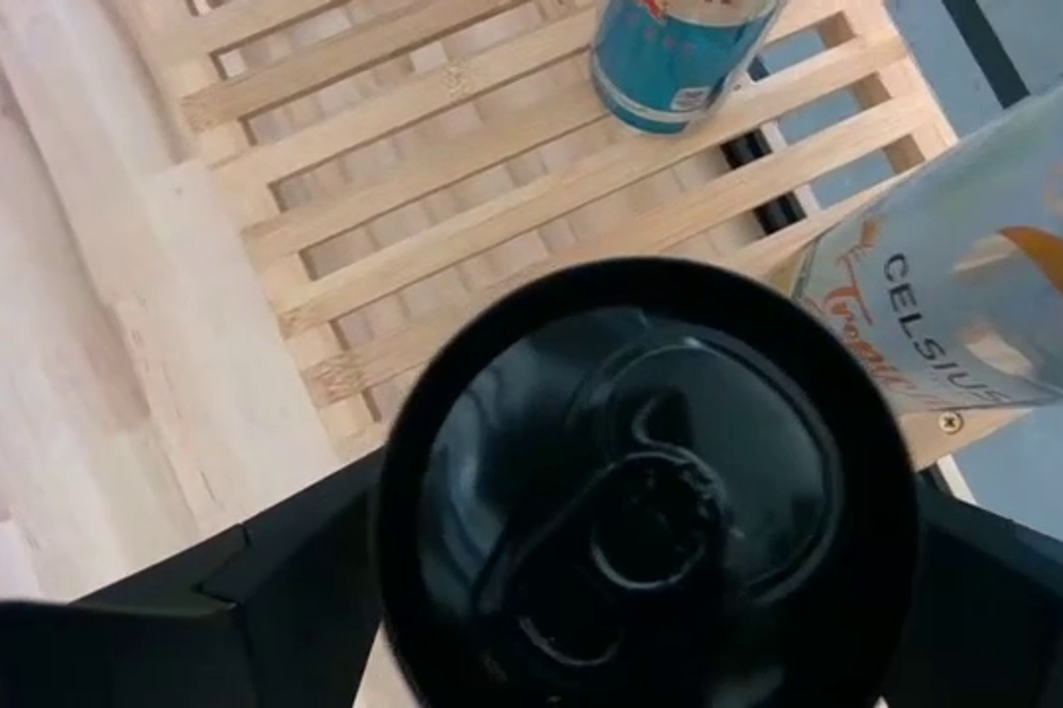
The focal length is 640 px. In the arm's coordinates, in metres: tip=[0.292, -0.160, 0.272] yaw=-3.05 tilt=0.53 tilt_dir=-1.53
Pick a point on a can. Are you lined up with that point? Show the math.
Can: pixel (676, 46)
Going straight down, the gripper lands at: (554, 467)
Error right in the picture ≈ 0.026 m
Error up in the picture ≈ 0.117 m
Picture right, in the arm's axes = (cos(yaw), sin(yaw)) = (cos(-3.05), sin(-3.05)) = (-0.996, -0.091)
Picture up, in the arm's axes = (-sin(yaw), cos(yaw)) = (0.091, -0.996)
Move = error right × picture right + error up × picture up = 0.026 × (-0.996, -0.091) + 0.117 × (0.091, -0.996) = (-0.015, -0.119) m
Target = tip + move = (0.292, -0.160) + (-0.015, -0.119) = (0.277, -0.279) m
Distance to move = √((-0.015)² + (-0.119)²) = 0.120 m
Lined up (within 0.02 m)? 0.120 ≥ 0.02, so no
